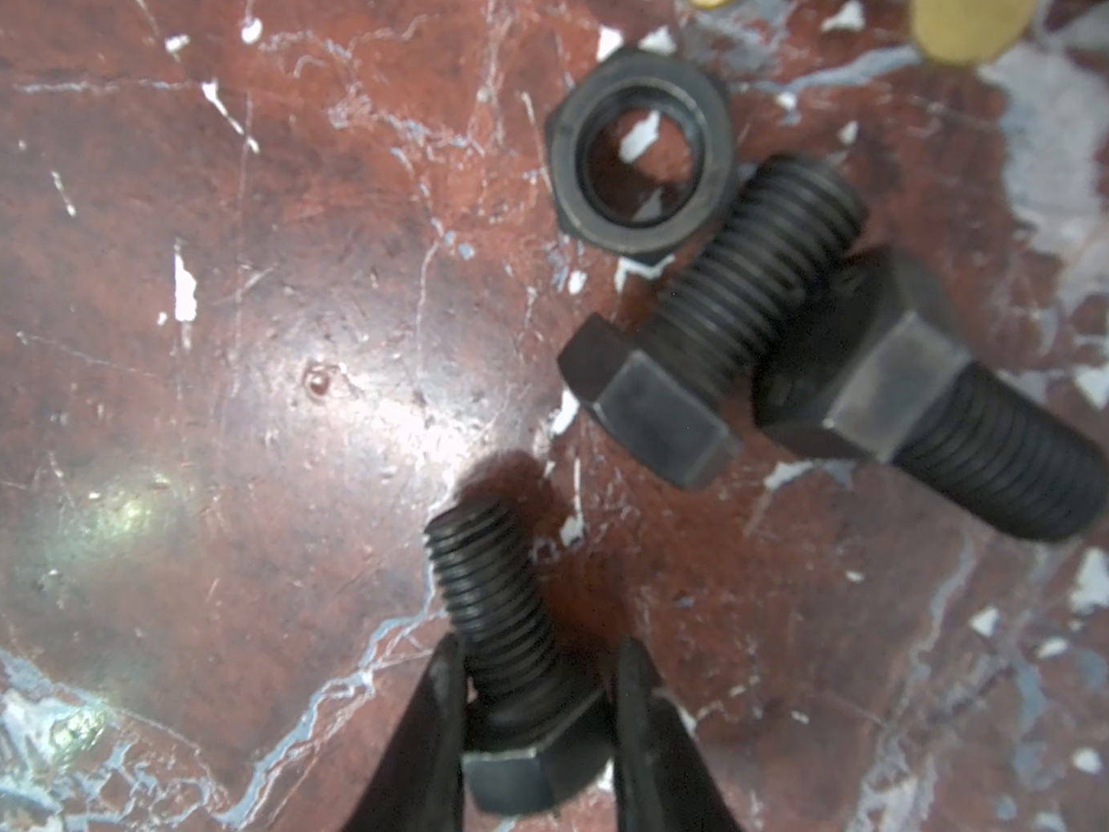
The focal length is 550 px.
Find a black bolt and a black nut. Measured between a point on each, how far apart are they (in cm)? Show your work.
Black bolt: pixel (987, 449), depth ≈ 6.5 cm
Black nut: pixel (637, 80), depth ≈ 6.7 cm
Difference across the image ≈ 5.9 cm
Depth difference = 6.7 − 6.5 = 0.2 cm
Total distance = √(difference across the image² + depth difference²) = √(5.9² + 0.2²) = 5.9 cm
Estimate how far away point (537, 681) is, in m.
0.087
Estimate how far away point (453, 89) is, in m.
0.085
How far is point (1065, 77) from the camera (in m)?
0.070
